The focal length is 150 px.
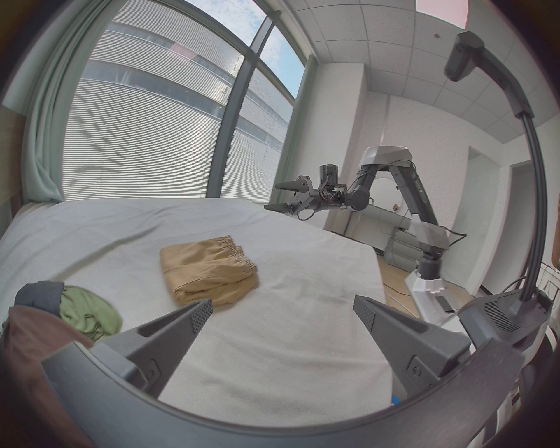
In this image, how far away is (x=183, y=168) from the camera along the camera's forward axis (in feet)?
3.72

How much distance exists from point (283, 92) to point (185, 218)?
7.127 ft

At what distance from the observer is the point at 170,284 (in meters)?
0.26

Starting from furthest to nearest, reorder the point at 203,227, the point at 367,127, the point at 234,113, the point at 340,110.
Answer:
the point at 367,127
the point at 340,110
the point at 234,113
the point at 203,227

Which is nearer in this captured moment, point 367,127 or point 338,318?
point 338,318

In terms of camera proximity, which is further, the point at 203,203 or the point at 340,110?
the point at 340,110

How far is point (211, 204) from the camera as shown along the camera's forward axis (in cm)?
109.9

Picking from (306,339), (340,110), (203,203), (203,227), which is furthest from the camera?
(340,110)

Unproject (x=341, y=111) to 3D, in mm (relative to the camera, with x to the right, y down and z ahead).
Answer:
(898, -1637, 1767)

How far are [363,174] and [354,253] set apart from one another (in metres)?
0.61

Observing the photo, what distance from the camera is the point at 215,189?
4.651 feet

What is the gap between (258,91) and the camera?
4.592 feet

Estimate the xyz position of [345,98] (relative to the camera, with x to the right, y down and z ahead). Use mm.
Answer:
(967, -1866, 1715)

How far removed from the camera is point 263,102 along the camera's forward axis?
59.95 inches

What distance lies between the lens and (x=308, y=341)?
10.30 inches

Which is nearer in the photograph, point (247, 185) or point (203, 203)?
point (203, 203)

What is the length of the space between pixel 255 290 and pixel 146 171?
1.19 m

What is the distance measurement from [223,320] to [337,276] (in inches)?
17.44

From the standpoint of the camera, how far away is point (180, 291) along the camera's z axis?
9.58 inches

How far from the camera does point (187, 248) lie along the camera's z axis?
1.314ft

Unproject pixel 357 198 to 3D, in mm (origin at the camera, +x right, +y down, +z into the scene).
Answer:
(206, -70, 372)

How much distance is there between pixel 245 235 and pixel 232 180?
3.626ft

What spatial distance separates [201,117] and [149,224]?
43.96 inches
